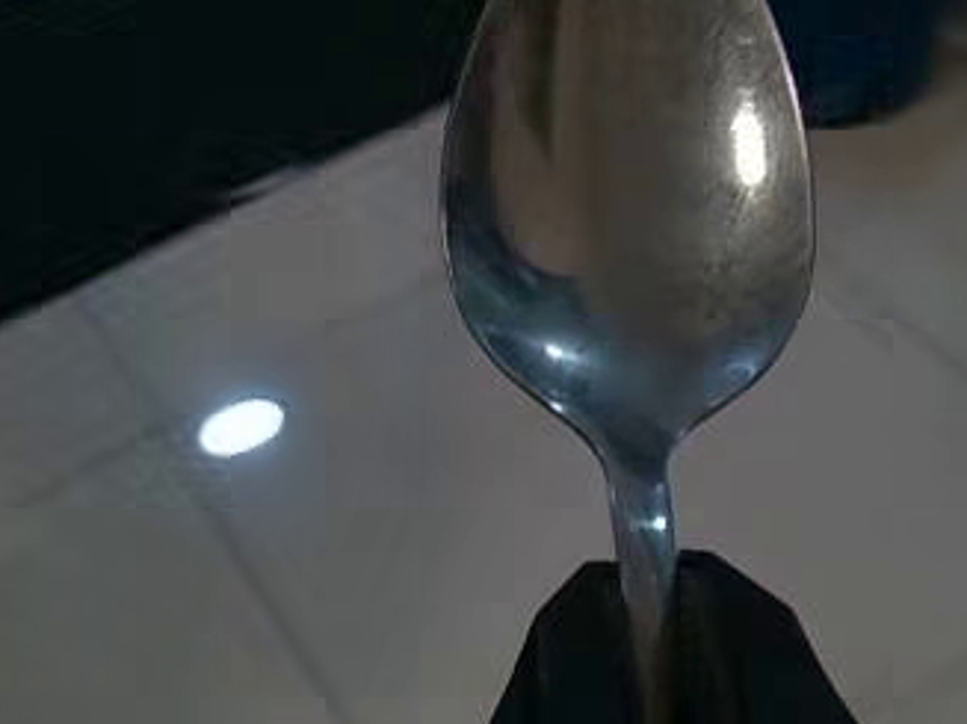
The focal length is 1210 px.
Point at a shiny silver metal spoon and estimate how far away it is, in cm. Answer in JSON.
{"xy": [628, 231], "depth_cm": 11.9}
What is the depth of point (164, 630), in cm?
90.7
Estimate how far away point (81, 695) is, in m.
0.88
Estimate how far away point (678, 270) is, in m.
0.12
